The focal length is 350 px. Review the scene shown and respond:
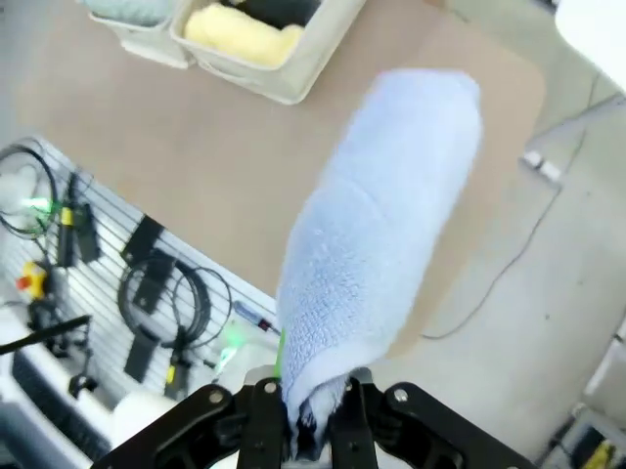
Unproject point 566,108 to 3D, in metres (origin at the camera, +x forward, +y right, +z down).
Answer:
(1.299, 1.214, -0.637)

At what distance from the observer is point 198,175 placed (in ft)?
1.94

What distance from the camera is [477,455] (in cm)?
7.1

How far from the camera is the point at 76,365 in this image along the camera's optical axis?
0.80 m

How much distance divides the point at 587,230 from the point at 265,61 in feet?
5.34

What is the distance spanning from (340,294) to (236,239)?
1.643 ft

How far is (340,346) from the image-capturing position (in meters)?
0.10

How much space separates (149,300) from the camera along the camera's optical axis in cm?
75.4

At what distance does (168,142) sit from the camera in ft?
1.96

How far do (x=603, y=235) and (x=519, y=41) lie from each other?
1029 millimetres

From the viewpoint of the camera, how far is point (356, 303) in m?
0.10

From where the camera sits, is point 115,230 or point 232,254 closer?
point 232,254

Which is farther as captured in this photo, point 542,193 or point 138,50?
point 542,193

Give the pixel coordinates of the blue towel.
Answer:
[381,225]

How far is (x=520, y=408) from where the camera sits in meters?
1.38

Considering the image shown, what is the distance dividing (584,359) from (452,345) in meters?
0.77

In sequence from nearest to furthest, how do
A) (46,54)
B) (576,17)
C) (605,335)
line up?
(576,17), (46,54), (605,335)

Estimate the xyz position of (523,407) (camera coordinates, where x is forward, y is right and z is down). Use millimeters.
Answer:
(1376, 1027, 810)
